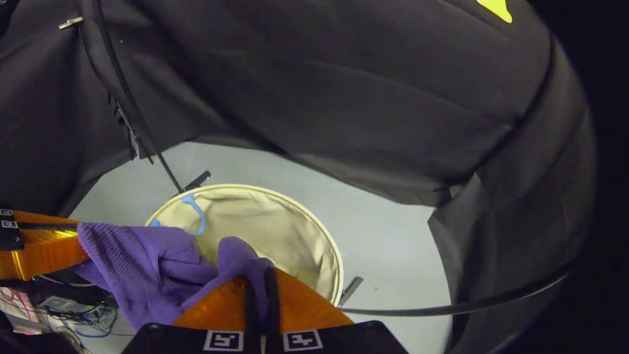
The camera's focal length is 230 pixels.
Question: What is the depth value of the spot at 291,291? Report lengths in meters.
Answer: 0.114 metres.

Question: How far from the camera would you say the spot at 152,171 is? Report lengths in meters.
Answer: 0.906 metres.

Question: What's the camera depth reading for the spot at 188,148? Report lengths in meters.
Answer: 0.994 metres.

